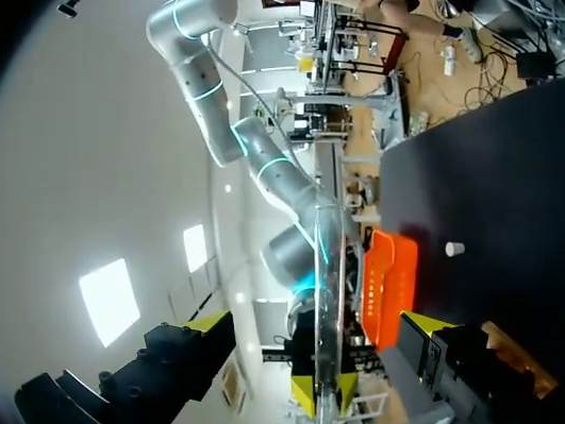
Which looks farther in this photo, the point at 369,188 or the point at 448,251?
the point at 369,188

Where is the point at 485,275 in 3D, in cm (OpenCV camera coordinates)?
(27.2, 8.1, 20.4)

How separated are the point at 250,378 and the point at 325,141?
5.76 m

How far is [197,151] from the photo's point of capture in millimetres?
3352

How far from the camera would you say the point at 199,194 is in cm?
345.3

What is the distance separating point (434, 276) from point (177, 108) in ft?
10.65

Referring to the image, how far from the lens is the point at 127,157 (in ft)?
5.85

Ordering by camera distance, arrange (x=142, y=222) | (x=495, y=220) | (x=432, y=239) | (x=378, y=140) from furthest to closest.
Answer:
(x=378, y=140) → (x=142, y=222) → (x=432, y=239) → (x=495, y=220)

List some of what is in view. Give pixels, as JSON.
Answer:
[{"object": "tube", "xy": [325, 374]}]

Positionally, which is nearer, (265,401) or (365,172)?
(365,172)

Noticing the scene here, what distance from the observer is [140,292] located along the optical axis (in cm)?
184.1

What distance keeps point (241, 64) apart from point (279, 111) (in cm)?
402.8

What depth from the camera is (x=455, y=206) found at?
0.938 feet

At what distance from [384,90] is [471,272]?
2323 mm

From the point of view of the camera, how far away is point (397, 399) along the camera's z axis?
1717mm

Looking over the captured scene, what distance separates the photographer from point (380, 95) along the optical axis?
2032mm

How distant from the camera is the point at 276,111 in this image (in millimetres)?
2183

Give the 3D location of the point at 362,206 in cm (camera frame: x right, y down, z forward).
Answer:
(129.7, -9.8, 353.8)
